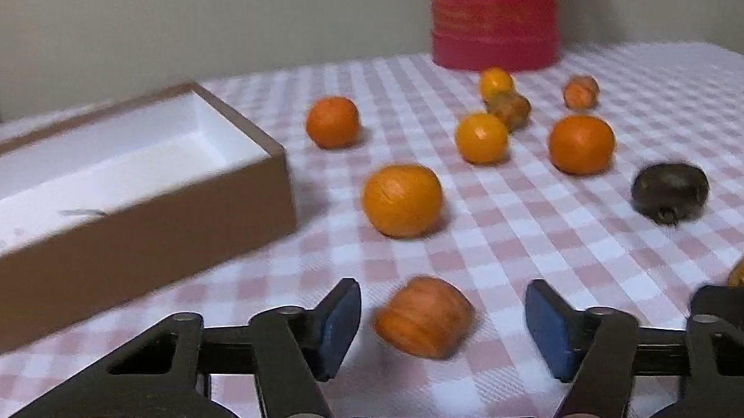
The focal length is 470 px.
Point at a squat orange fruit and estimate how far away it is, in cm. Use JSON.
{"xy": [424, 325], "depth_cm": 15.0}
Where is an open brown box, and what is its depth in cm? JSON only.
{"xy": [97, 182], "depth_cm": 28.7}
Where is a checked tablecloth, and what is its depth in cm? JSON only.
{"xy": [729, 131], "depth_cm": 34.4}
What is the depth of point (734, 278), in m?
0.161
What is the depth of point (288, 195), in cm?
22.5
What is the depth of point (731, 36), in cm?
72.0
